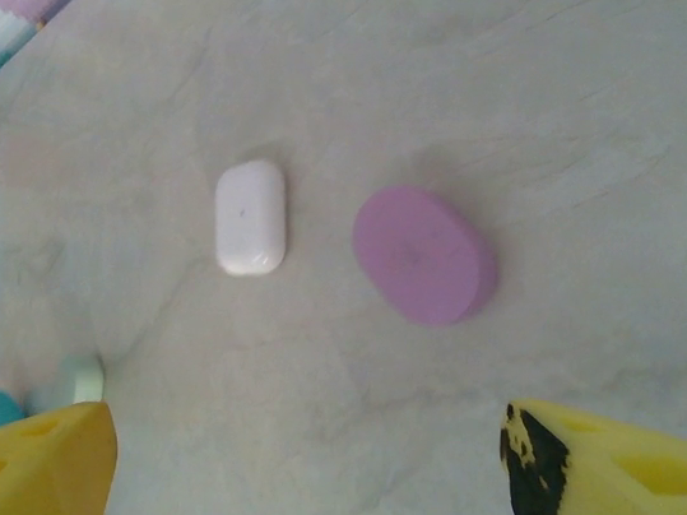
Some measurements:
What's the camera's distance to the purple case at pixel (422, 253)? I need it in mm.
184
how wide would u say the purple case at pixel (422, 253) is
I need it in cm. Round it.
4
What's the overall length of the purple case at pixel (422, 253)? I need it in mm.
58
